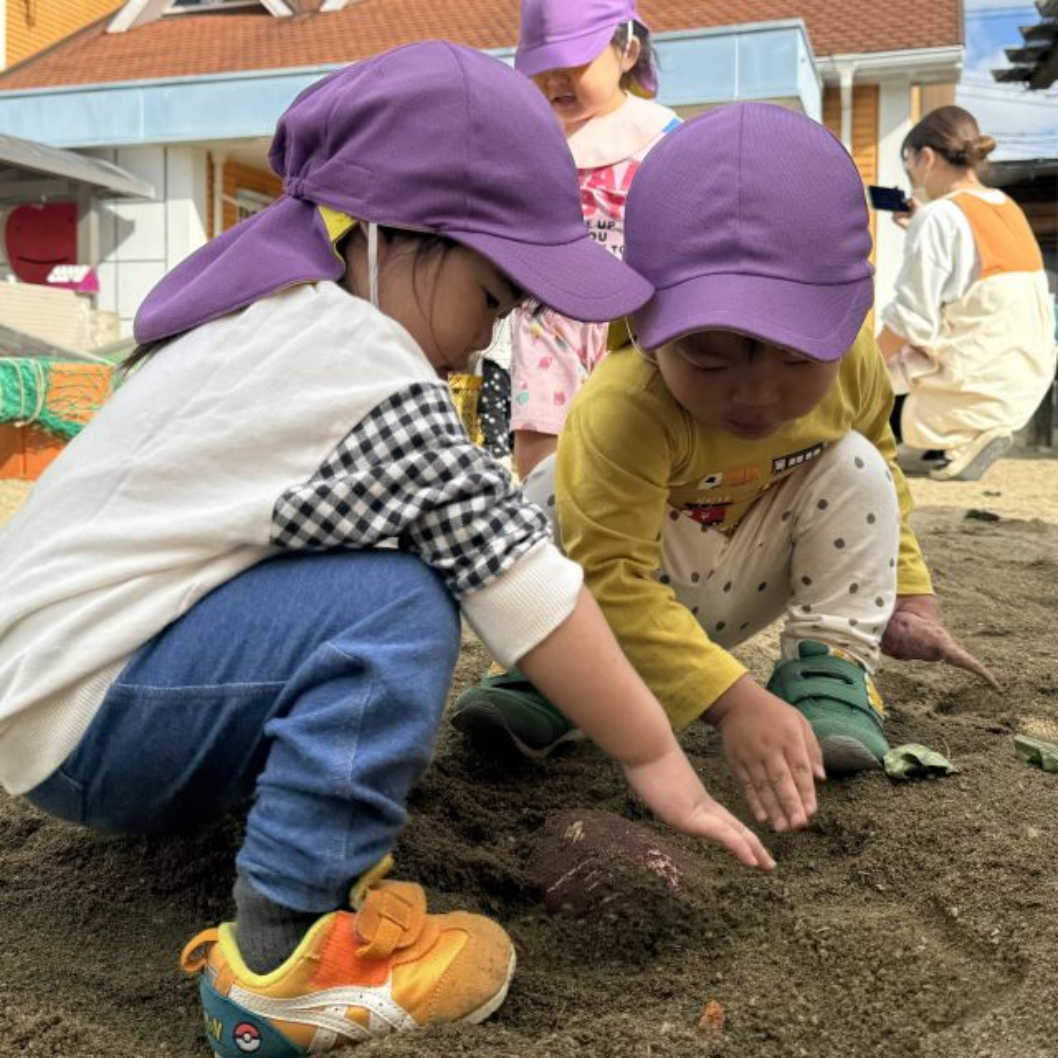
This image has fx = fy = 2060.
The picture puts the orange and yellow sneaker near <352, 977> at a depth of forty-one inches.
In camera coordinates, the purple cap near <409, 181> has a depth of forty-three inches.
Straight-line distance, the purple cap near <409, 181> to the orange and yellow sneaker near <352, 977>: seventeen inches.
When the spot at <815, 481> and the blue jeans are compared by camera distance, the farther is the spot at <815, 481>.
